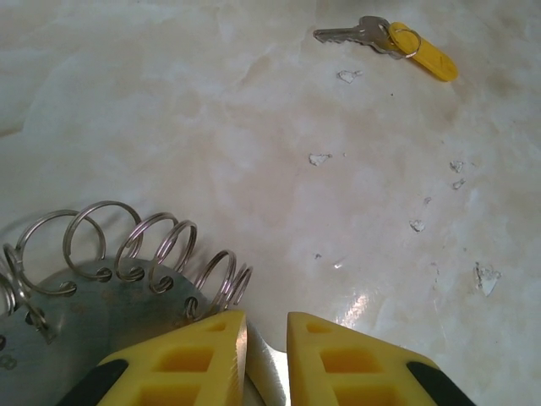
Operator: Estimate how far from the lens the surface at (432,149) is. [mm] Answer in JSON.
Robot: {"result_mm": 167}
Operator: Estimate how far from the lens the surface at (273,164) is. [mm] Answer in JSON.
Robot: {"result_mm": 131}
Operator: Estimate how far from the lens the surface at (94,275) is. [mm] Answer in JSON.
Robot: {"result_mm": 97}
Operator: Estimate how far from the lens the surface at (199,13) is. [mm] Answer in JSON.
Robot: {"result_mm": 141}
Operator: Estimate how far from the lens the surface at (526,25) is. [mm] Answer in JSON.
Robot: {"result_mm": 245}
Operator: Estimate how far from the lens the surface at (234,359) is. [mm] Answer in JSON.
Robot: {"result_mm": 68}
